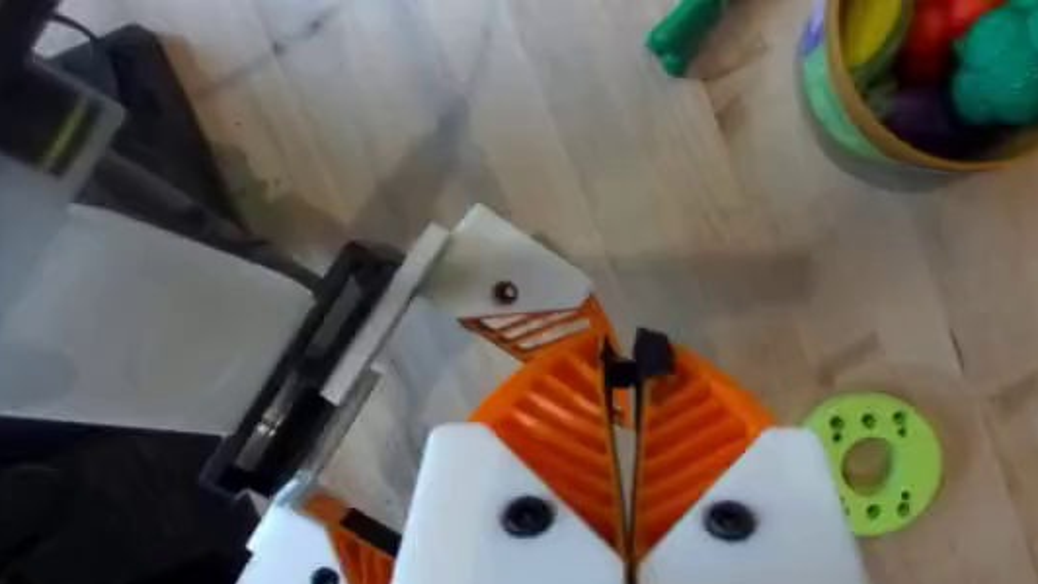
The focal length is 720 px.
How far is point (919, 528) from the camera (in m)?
0.472
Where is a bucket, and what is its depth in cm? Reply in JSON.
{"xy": [849, 124], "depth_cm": 37.3}
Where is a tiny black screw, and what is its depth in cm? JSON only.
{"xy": [529, 514], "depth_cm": 13.2}
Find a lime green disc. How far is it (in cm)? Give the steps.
Pixel: (863, 420)
Opposite edges: (854, 394), (910, 521)
Size in pixels = sqrt((910 - 854)^2 + (521 - 394)^2) = 139 px
Real size ≈ 8.9 cm
Depth = focal length * real size / size in pixels = 720 * 8.9 / 139 = 46.1 cm
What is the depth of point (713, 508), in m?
0.132
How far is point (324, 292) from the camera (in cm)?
25.0
